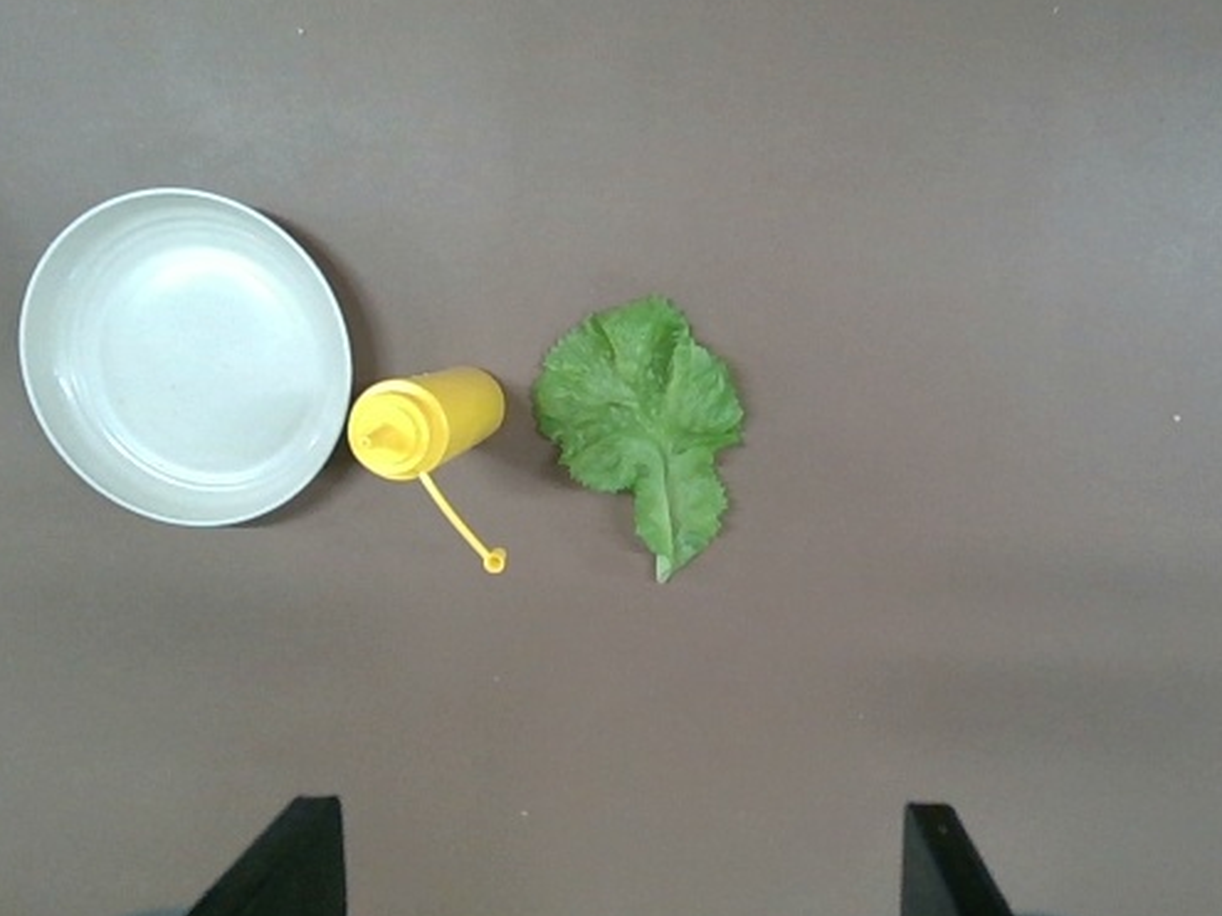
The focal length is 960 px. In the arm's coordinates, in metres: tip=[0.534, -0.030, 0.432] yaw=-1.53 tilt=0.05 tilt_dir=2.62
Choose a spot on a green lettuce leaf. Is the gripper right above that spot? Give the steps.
Green lettuce leaf: pixel (645, 413)
Going straight down, the gripper lands at: (687, 469)
Gap right in the picture ≈ -0.025 m
Gap up in the picture ≈ 0.035 m
Picture right, in the arm's axes = (cos(yaw), sin(yaw)) = (cos(-1.53), sin(-1.53)) = (0.041, -0.999)
Picture up, in the arm's axes = (-sin(yaw), cos(yaw)) = (0.999, 0.041)
Move = gap right × picture right + gap up × picture up = -0.025 × (0.041, -0.999) + 0.035 × (0.999, 0.041) = (0.034, 0.026) m
New position = tip + move = (0.534, -0.030) + (0.034, 0.026) = (0.568, -0.004) m
Length of the move = √(0.034² + 0.026²) = 0.043 m
Lined up (within 0.02 m)? 0.043 ≥ 0.02, so no
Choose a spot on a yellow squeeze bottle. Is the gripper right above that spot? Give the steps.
Yellow squeeze bottle: pixel (423, 423)
Going straight down, the gripper lands at: (687, 469)
Gap right in the picture ≈ -0.117 m
Gap up in the picture ≈ 0.044 m
Picture right, in the arm's axes = (cos(yaw), sin(yaw)) = (cos(-1.53), sin(-1.53)) = (0.041, -0.999)
Picture up, in the arm's axes = (-sin(yaw), cos(yaw)) = (0.999, 0.041)
Move = gap right × picture right + gap up × picture up = -0.117 × (0.041, -0.999) + 0.044 × (0.999, 0.041) = (0.039, 0.119) m
New position = tip + move = (0.534, -0.030) + (0.039, 0.119) = (0.573, 0.089) m
Length of the move = √(0.039² + 0.119²) = 0.125 m
Lined up (within 0.02 m)? 0.125 ≥ 0.02, so no
